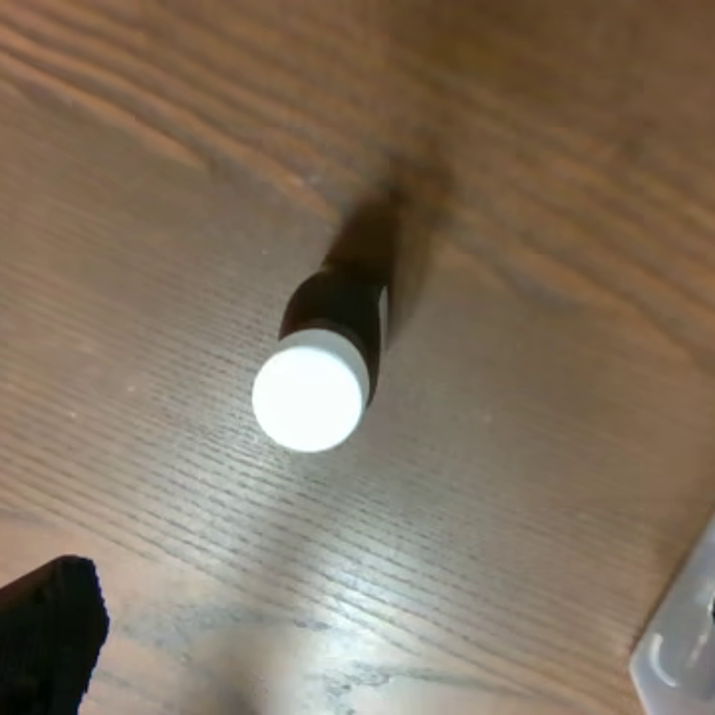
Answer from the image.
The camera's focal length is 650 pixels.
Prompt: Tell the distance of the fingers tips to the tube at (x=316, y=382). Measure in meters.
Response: About 0.077 meters.

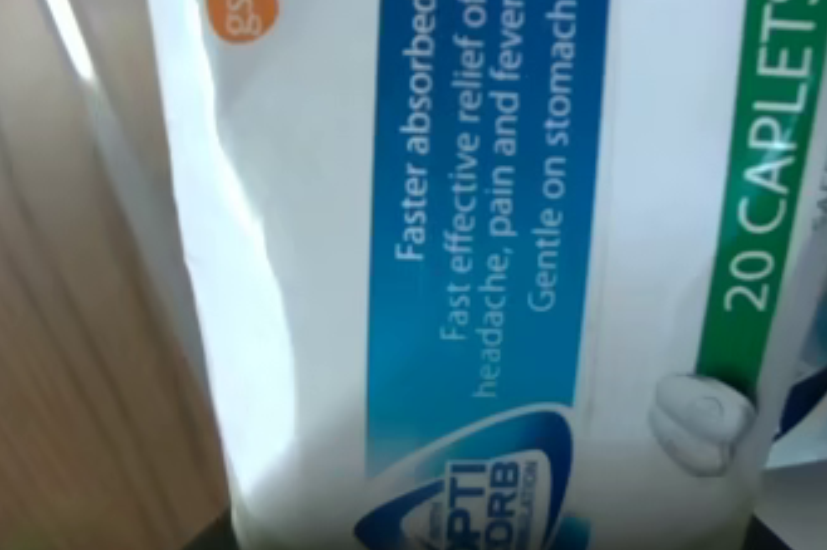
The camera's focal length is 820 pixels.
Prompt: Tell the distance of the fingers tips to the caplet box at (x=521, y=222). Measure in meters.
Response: About 0.052 meters.

